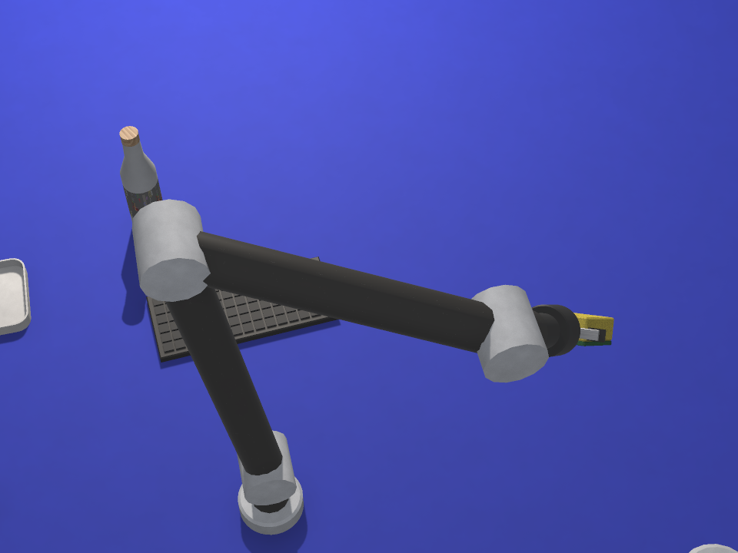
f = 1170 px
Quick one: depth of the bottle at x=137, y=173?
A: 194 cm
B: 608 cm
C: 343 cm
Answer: A
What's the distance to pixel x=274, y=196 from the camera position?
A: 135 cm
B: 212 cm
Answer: B
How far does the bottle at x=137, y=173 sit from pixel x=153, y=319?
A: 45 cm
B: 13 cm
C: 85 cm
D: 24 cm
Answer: D
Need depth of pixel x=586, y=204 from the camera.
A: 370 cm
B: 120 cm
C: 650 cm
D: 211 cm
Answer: D
